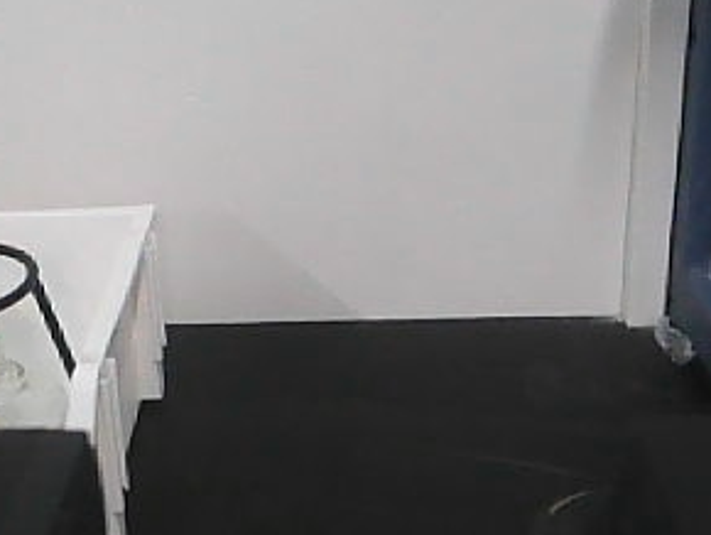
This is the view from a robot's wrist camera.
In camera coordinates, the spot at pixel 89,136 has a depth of 29 inches.
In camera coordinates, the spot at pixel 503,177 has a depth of 29 inches.
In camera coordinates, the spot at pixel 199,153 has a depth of 29 inches.
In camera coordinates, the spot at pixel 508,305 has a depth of 31 inches.
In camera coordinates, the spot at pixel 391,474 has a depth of 25 inches.
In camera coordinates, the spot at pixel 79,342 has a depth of 27 inches.
